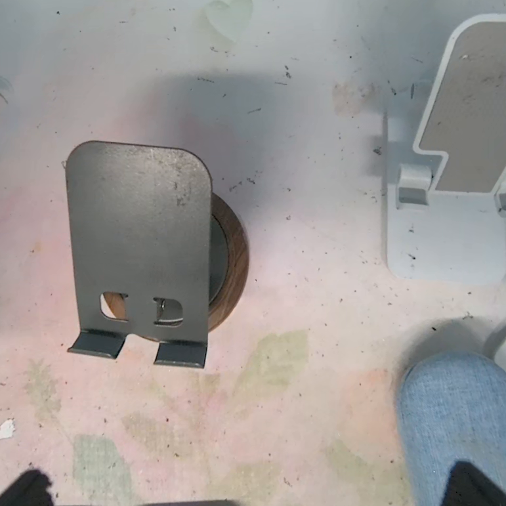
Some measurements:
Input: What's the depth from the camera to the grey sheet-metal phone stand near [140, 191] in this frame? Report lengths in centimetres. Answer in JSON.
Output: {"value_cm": 19.9}
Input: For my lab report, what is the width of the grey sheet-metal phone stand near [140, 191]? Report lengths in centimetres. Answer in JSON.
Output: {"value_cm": 6.6}
